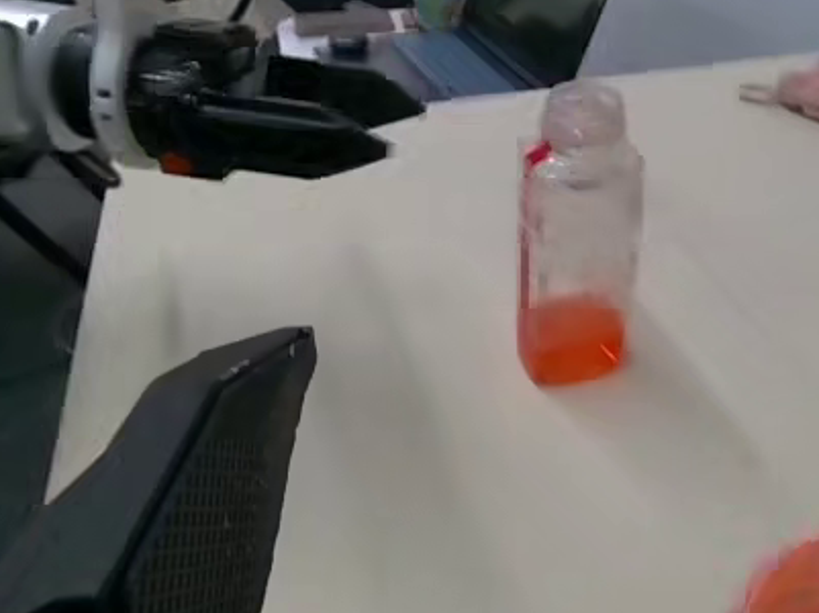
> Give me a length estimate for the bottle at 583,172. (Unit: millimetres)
155
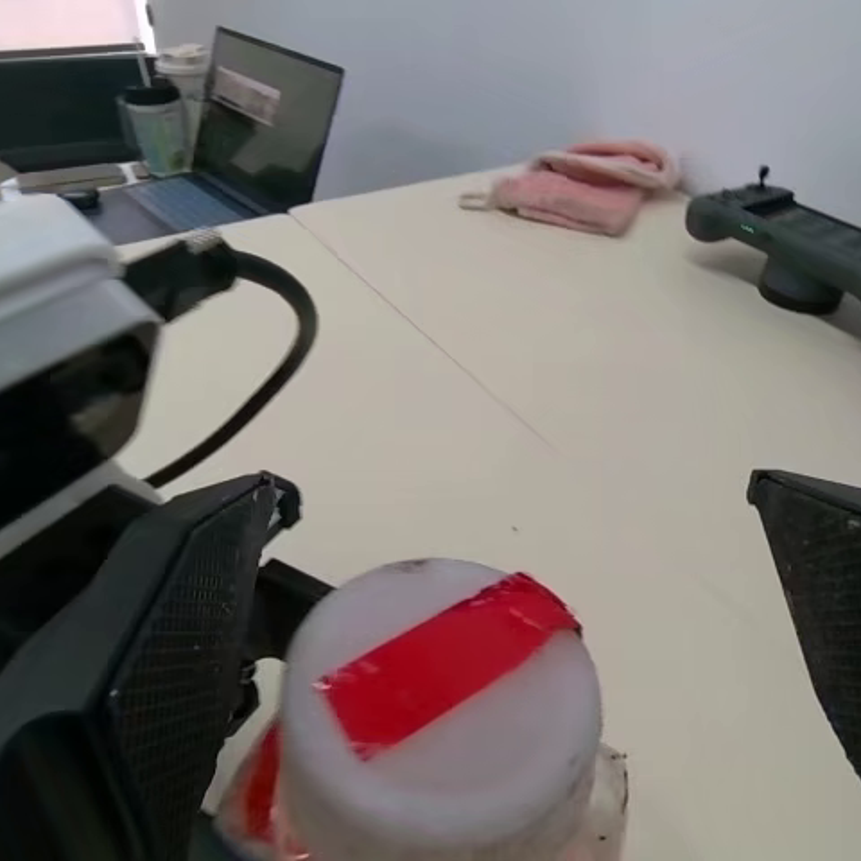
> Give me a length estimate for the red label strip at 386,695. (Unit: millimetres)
36
